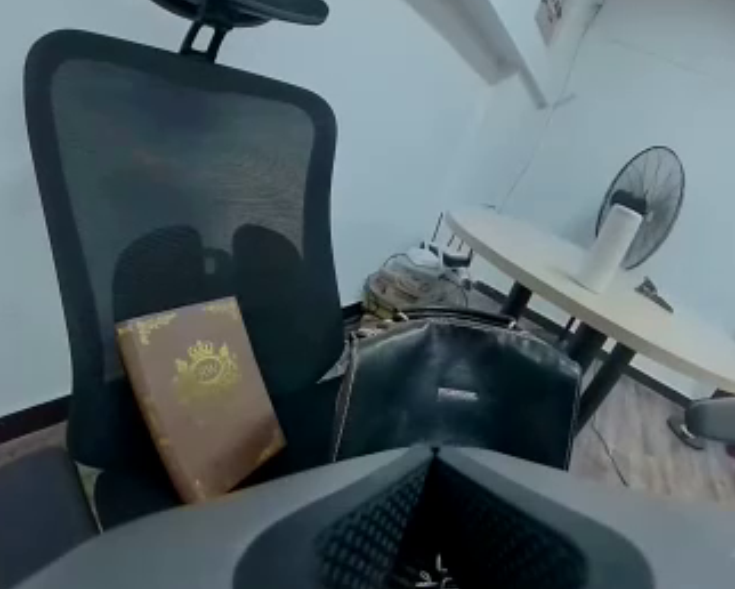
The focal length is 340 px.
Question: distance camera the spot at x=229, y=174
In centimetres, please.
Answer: The camera is 52.1 cm from the spot at x=229, y=174.

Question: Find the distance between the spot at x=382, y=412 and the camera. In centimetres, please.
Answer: Looks like 29.2 cm.

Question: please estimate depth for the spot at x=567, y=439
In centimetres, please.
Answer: That's 27.1 cm.

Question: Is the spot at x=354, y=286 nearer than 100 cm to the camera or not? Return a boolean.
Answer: false

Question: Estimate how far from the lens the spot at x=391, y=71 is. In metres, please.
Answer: It's roughly 1.023 m from the lens.

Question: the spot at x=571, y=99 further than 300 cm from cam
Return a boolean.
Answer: false

